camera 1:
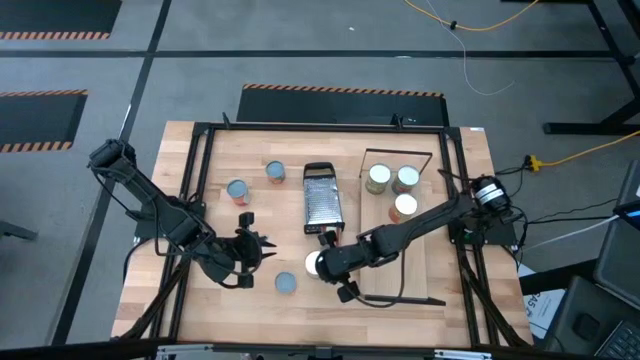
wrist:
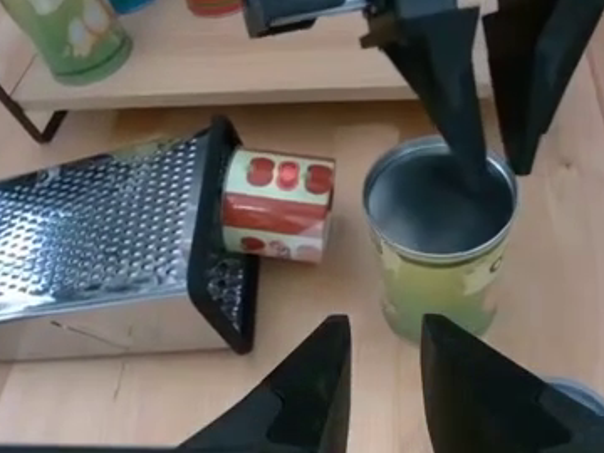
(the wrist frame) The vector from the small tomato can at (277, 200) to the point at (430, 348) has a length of 21.1 centimetres.
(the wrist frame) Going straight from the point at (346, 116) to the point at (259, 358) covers 19.8 centimetres.
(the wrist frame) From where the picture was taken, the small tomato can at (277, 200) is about 29.8 centimetres away.
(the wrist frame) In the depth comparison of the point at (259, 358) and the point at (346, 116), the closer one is the point at (259, 358).
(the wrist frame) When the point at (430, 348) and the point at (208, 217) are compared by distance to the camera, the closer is the point at (430, 348).
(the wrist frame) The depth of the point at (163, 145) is 32.9 centimetres.
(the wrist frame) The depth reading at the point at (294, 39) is 41.0 centimetres.
